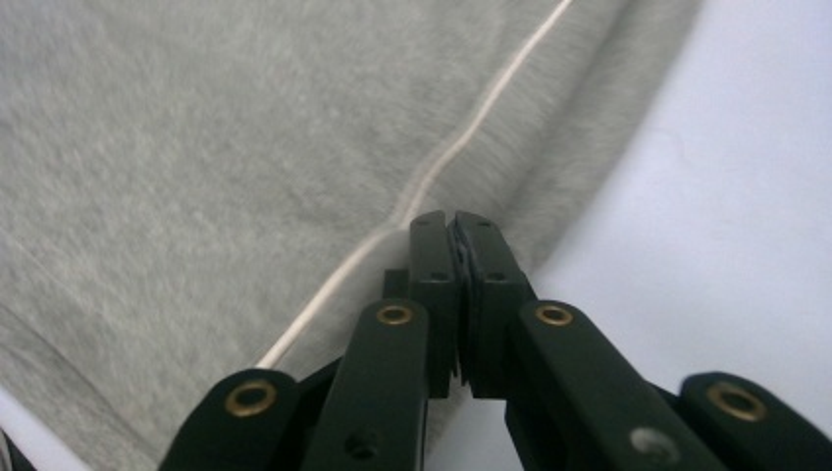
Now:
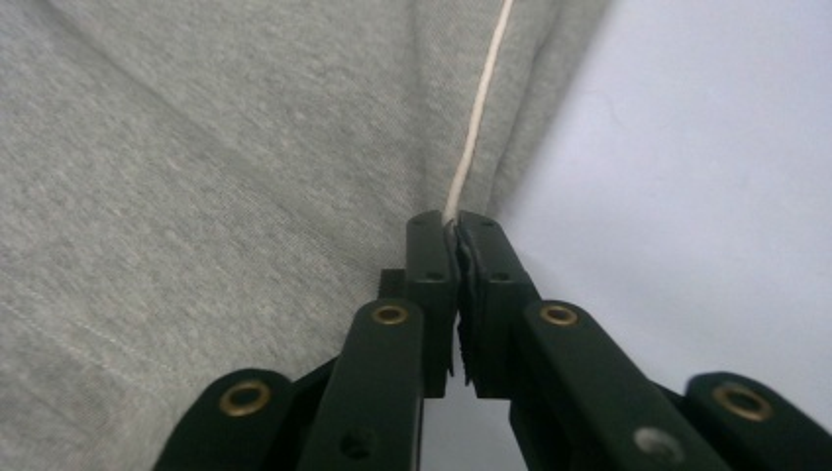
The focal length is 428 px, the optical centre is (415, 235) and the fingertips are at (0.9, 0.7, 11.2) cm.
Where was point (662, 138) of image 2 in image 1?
[732, 181]
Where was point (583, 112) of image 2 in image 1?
[653, 149]
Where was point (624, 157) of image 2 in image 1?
[693, 198]
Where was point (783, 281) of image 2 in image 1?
out of view
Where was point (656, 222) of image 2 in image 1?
[721, 266]
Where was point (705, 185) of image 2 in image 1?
[774, 232]
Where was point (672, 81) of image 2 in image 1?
[745, 125]
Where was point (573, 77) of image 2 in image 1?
[646, 113]
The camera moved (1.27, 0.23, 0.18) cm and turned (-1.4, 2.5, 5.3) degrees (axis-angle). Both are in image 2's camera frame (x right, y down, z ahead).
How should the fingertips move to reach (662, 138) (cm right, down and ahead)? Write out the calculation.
Match in image 1: (732, 181)
Lens distortion: small
Corrected for the turn = (732, 181) rotated by (1.4, -2.5, -5.3) degrees = (699, 145)
Shift in x = 699 - 662 = 37 px
Pixels from centre = 699 - 415 = 284 px
Depth = (focal length × move right - pixels from centre × move ahead) / shift = (428 × 1.27 - 284 × 0.18) / 37 = (543.56 - 51.12) / 37 = 492.44 / 37 = 13.3 cm
Right of the camera = (x - centre x) × depth / focal length = (662 - 415) × 13.3 / 428 = 7.7 cm
Down from the camera = (y - centre y) × depth / focal length = (138 - 235) × 13.3 / 428 = -3.0 cm
From the fingertips = (right, down, depth) - fingertips = (7.7, -3.0, 13.3) - (0.9, 0.7, 11.2) = (6.8, -3.7, 2.1) cm
Between the fingers? no
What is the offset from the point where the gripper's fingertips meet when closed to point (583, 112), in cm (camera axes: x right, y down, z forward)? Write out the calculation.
Match in image 1: (653, 149)
Lens distortion: small
Corrected for the turn = (653, 149) rotated by (1.4, -2.5, -5.3) degrees = (621, 120)
Shift in x = 621 - 583 = 38 px
Pixels from centre = 621 - 415 = 206 px
Depth = (focal length × move right - pixels from centre × move ahead) / shift = (428 × 1.27 - 206 × 0.18) / 38 = (543.56 - 37.08) / 38 = 506.48 / 38 = 13.3 cm
Right of the camera = (x - centre x) × depth / focal length = (583 - 415) × 13.3 / 428 = 5.2 cm
Down from the camera = (y - centre y) × depth / focal length = (112 - 235) × 13.3 / 428 = -3.8 cm
From the fingertips = (right, down, depth) - fingertips = (5.2, -3.8, 13.3) - (0.9, 0.7, 11.2) = (4.3, -4.5, 2.1) cm
Between the fingers? no
